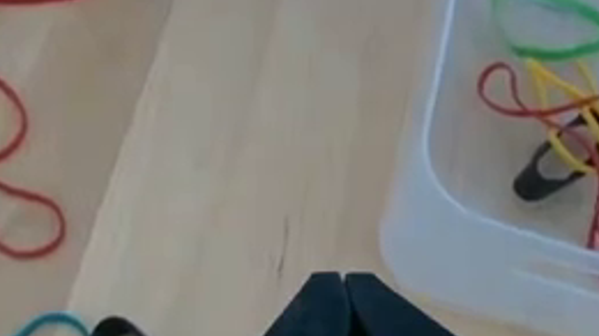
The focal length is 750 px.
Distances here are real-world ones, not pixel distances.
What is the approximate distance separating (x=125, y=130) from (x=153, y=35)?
0.169 feet

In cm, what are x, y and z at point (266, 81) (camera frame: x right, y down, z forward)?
(-1.6, -3.8, 33.4)

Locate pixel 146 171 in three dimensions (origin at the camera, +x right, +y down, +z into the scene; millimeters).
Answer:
(-63, 1, 301)

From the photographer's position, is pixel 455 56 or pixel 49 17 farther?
pixel 455 56

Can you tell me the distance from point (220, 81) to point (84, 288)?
11.0cm

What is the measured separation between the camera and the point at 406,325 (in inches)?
3.40

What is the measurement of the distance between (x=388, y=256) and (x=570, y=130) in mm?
95

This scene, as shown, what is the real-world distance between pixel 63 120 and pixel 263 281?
10.7 centimetres

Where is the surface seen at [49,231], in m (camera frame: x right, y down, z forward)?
(-0.096, 0.024, 0.281)

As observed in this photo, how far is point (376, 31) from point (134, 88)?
4.69 inches

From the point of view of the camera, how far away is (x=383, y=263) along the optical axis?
0.987 ft

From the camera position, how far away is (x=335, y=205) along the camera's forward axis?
308 mm

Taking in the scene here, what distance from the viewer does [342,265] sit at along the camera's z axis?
29.6 cm

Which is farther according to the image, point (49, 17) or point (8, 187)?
point (49, 17)

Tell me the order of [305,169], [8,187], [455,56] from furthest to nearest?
[455,56] → [305,169] → [8,187]

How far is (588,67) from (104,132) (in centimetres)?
23.2

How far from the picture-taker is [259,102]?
12.89 inches

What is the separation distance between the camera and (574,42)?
0.378 meters

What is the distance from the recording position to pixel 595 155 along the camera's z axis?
0.314 m

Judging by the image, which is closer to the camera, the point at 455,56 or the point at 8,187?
the point at 8,187

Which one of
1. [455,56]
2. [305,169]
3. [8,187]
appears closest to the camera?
[8,187]

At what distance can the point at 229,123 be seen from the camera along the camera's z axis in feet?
1.047

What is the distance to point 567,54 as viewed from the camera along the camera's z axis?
1.194ft
